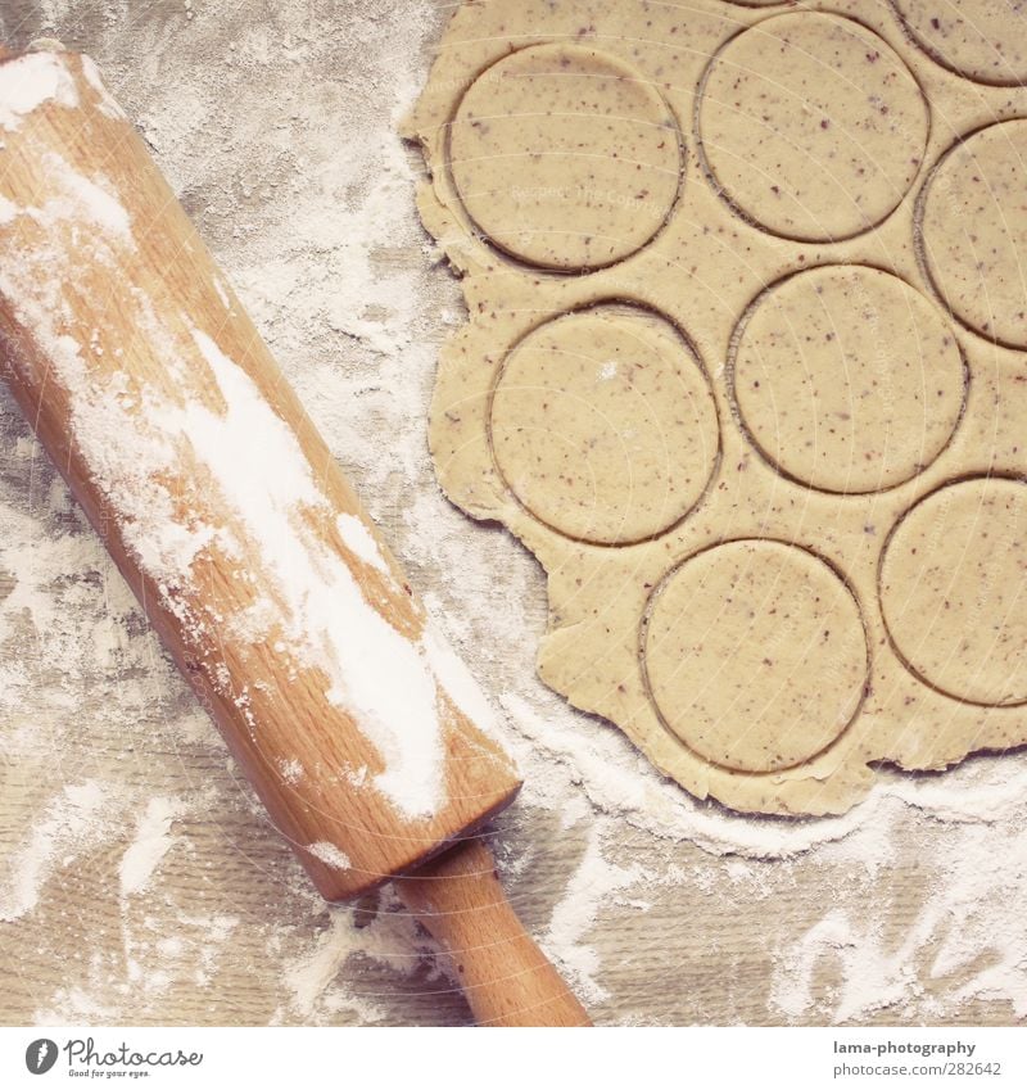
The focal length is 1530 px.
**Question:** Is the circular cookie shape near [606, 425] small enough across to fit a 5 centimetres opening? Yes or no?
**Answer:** no

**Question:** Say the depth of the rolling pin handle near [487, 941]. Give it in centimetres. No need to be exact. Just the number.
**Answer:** 43

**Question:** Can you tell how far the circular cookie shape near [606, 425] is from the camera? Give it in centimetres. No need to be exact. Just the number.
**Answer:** 47

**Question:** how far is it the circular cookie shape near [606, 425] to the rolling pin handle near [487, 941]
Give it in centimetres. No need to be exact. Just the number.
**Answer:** 16

